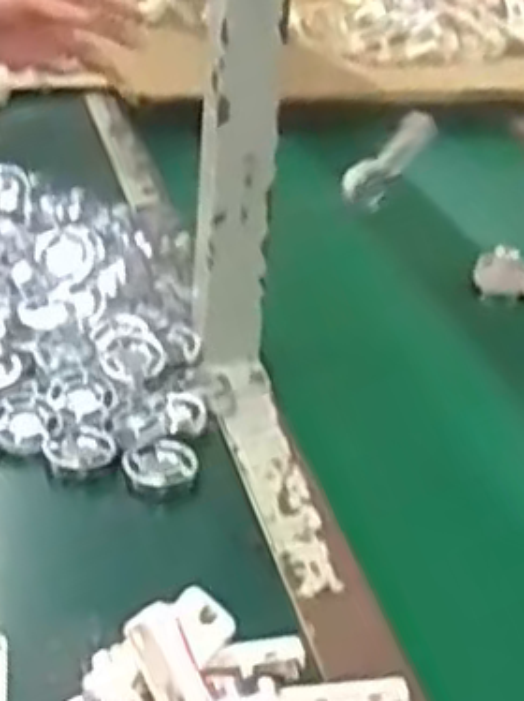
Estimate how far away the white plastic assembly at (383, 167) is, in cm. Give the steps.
Endpoints: (425, 112), (350, 203)
True size ≈ 9.9 cm
Apparent size = √((425 − 350)² + (203 − 112)²) = 118 px
Focal length ≈ 1180 px
Distance = focal length × true size ÷ apparent size = 1180 × 9.9 ÷ 118 = 99.0 cm
